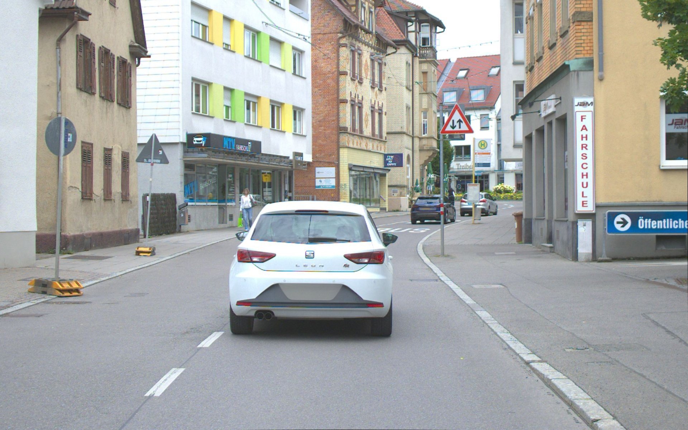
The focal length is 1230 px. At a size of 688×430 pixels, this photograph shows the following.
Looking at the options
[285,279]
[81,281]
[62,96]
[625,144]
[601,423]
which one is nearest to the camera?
[601,423]

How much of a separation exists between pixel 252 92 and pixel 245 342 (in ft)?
139

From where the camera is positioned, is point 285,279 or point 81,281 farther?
point 81,281

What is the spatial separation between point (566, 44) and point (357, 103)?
1669 inches

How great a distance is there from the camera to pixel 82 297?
18.5 meters

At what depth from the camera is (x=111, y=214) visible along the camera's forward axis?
1296 inches

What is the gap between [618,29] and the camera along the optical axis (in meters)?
26.7

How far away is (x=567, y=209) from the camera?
2956 centimetres

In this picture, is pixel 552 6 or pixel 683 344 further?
pixel 552 6

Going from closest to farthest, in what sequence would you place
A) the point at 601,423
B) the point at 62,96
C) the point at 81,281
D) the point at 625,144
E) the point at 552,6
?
the point at 601,423 → the point at 81,281 → the point at 625,144 → the point at 62,96 → the point at 552,6

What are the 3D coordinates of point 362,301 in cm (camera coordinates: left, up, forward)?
(-20, -88, 1203)

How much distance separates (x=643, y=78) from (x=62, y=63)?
13656 mm

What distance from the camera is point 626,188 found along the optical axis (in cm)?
2667

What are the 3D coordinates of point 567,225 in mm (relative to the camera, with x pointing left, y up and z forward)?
(-5399, -351, 29427)

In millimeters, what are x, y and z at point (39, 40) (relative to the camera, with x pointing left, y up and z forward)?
(5898, 3297, 23950)

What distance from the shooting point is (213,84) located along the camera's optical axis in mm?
50084

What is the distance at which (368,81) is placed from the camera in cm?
7462

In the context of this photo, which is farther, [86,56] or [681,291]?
[86,56]

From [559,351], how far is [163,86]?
1466 inches

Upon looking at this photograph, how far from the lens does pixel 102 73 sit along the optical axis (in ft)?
105

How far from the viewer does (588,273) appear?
2321 cm

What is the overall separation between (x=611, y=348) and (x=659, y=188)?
15.3 meters

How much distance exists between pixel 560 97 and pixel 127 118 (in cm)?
1237
